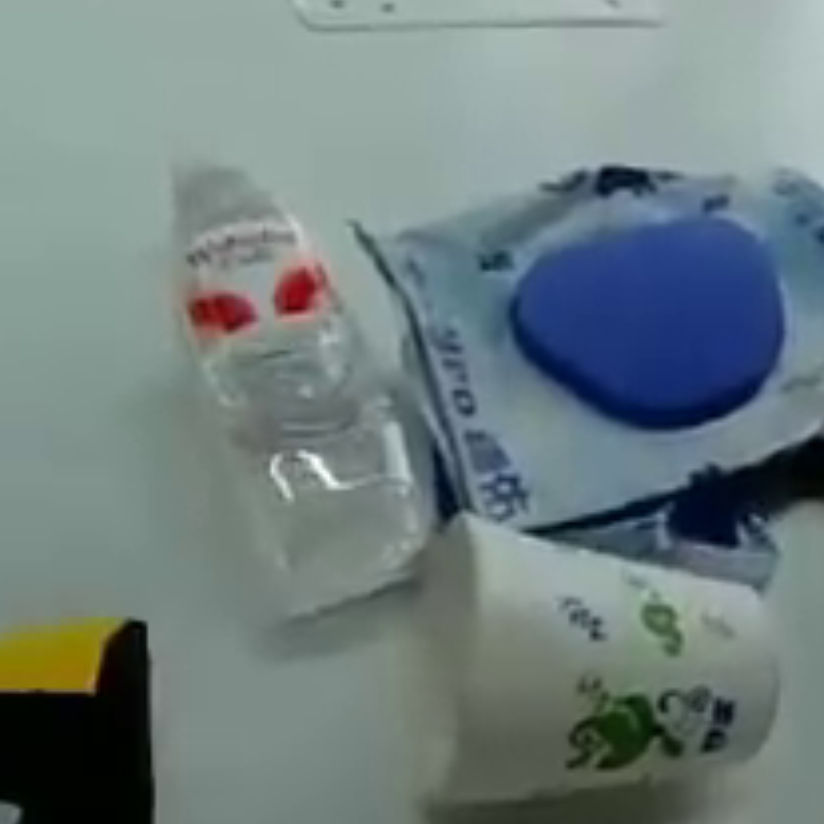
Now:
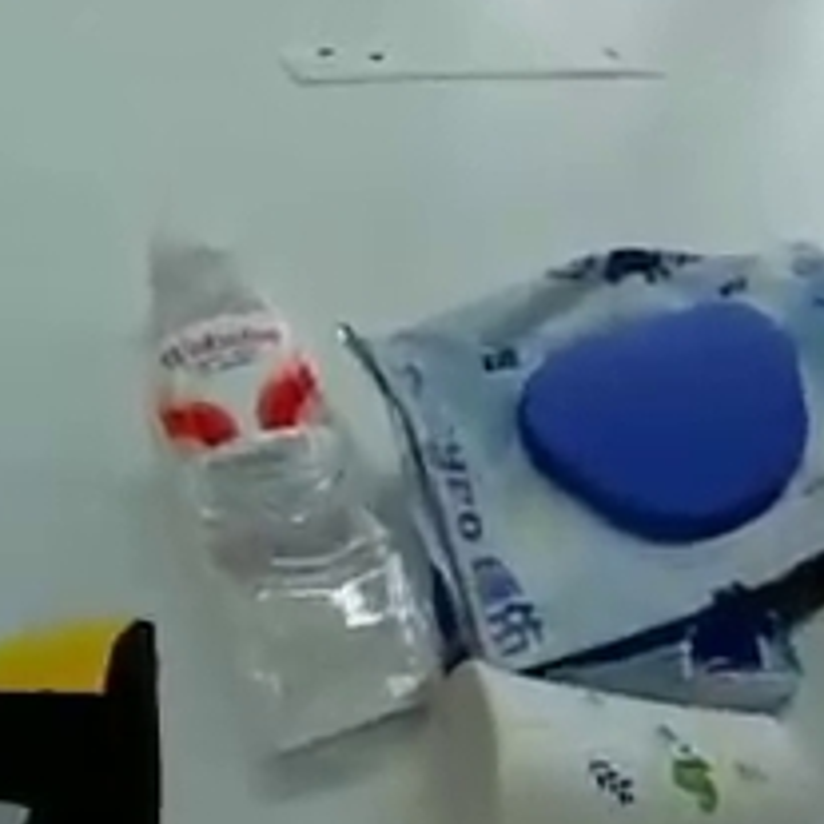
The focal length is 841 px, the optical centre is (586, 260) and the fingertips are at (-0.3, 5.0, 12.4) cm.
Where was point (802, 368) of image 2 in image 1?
[780, 278]
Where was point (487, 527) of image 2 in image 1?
[480, 404]
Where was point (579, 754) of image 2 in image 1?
[554, 596]
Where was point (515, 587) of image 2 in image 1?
[505, 460]
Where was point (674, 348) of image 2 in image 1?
[658, 256]
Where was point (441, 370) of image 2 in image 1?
[441, 268]
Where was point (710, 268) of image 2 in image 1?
[693, 185]
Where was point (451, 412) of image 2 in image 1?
[449, 303]
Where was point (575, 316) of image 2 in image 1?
[565, 226]
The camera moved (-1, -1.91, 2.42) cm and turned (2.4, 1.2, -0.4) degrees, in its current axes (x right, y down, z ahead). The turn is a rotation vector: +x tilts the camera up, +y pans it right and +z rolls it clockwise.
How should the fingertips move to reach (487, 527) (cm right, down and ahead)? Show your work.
Match in image 1: (480, 404)
Lens distortion: too large to triangulate
Estimated depth ≈ 21.7 cm
Right of the camera ≈ -2.7 cm
Down from the camera ≈ 7.2 cm
Offset = (right, down, depth) - fingertips = (-2.7, 7.2, 21.7) - (-0.3, 5.0, 12.4) = (-2.4, 2.2, 9.3) cm
Would closing now pinch that exact spot? no
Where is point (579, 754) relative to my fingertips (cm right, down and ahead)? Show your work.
Match in image 1: (554, 596)
Lens distortion: too large to triangulate
Estimated depth ≈ 14.9 cm
Right of the camera ≈ -0.2 cm
Down from the camera ≈ 10.0 cm
Offset = (right, down, depth) - fingertips = (-0.2, 10.0, 14.9) - (-0.3, 5.0, 12.4) = (0.1, 5.0, 2.5) cm
Would closing now pinch that exact spot? no
